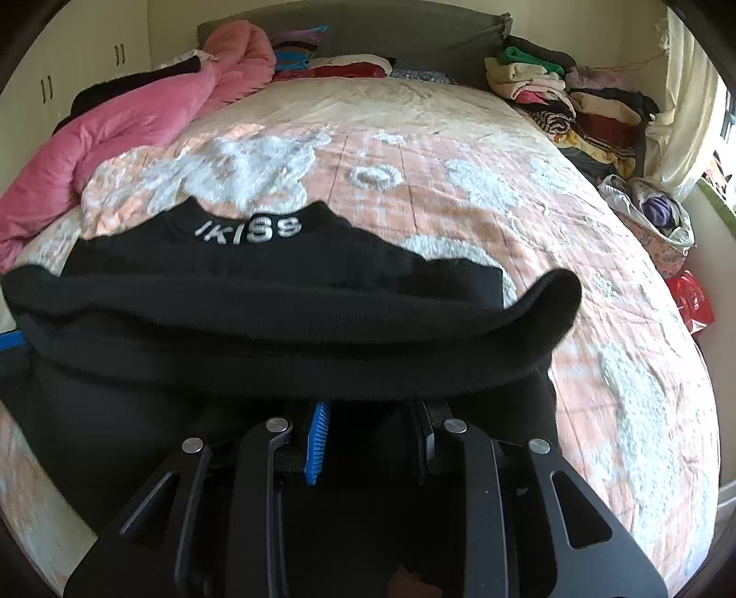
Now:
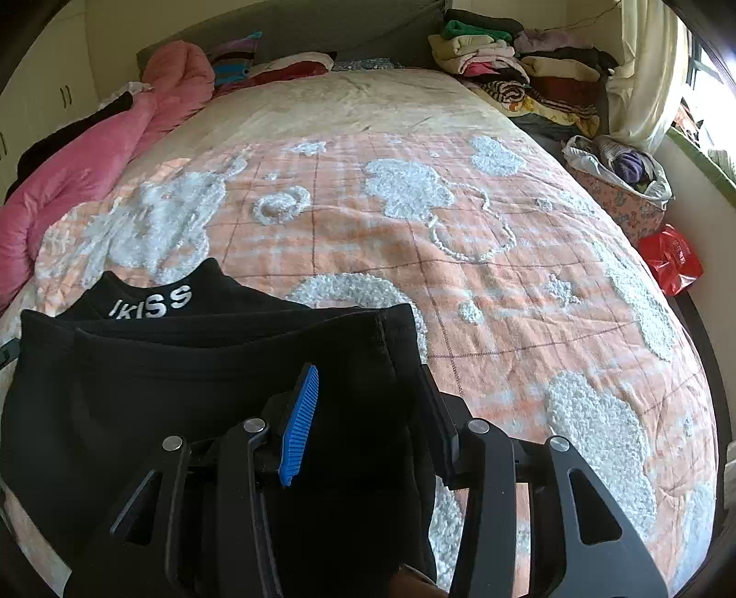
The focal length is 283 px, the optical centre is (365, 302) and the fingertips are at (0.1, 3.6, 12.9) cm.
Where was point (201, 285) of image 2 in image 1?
[311, 221]
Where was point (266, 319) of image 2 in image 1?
[382, 261]
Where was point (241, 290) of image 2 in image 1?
[356, 230]
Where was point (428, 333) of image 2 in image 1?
[516, 290]
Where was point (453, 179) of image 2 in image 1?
[519, 187]
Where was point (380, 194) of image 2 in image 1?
[463, 186]
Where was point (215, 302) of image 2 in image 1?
[329, 236]
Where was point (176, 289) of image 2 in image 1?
[283, 219]
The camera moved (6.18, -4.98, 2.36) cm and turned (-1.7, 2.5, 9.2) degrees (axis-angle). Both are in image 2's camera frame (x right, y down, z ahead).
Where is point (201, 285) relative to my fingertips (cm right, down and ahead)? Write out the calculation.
Same point in image 1: (311, 221)
Lens distortion: too large to triangulate
Depth ≈ 18.3 cm
Right of the camera ≈ -12.1 cm
Down from the camera ≈ -1.2 cm
From the fingertips = (right, down, depth) − fingertips = (-12.1, -1.2, 18.3) − (0.1, 3.6, 12.9) = (-12.2, -4.8, 5.4) cm
Between the fingers? no
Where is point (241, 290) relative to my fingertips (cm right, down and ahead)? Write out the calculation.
Same point in image 1: (356, 230)
Lens distortion: too large to triangulate
Depth ≈ 18.2 cm
Right of the camera ≈ -8.6 cm
Down from the camera ≈ -0.8 cm
From the fingertips = (right, down, depth) − fingertips = (-8.6, -0.8, 18.2) − (0.1, 3.6, 12.9) = (-8.7, -4.4, 5.3) cm
Between the fingers? no
